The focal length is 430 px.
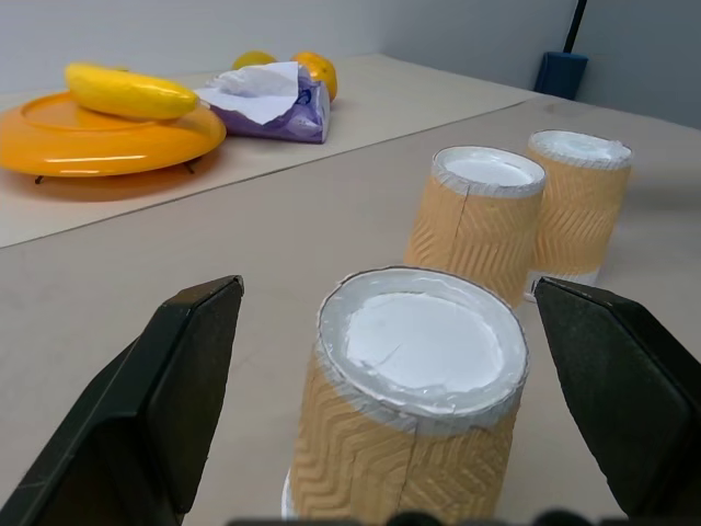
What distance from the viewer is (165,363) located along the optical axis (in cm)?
6.4

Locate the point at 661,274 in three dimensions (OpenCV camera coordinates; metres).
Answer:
(0.206, 0.005, 0.282)

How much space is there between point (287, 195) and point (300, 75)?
164 millimetres

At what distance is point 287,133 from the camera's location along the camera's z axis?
17.44 inches

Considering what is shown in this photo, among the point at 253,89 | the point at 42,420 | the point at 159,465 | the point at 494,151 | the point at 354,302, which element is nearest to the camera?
the point at 159,465

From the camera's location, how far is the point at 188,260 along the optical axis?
0.860 ft

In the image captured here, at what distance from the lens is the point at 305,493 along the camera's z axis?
116 mm

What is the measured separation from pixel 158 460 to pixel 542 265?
23.2 cm

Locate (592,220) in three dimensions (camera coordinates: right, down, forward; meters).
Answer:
(0.130, -0.025, 0.231)

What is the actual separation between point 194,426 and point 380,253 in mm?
217

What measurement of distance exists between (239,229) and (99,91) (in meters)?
0.179

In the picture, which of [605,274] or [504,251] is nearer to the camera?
[504,251]

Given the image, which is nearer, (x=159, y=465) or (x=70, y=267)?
(x=159, y=465)

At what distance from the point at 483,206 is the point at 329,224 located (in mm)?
144

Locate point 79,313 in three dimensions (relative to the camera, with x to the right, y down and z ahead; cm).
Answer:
(-13.9, 2.4, 21.8)

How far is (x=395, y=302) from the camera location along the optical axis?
0.115 meters

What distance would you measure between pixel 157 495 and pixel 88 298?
19.8 cm

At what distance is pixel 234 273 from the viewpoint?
25.4cm

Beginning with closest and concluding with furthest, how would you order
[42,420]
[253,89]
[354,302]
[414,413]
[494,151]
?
[414,413], [354,302], [42,420], [494,151], [253,89]

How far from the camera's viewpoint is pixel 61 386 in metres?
0.179

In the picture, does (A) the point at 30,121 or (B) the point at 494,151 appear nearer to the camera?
(B) the point at 494,151

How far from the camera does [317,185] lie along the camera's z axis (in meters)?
0.366

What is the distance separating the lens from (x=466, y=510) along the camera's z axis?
0.104m
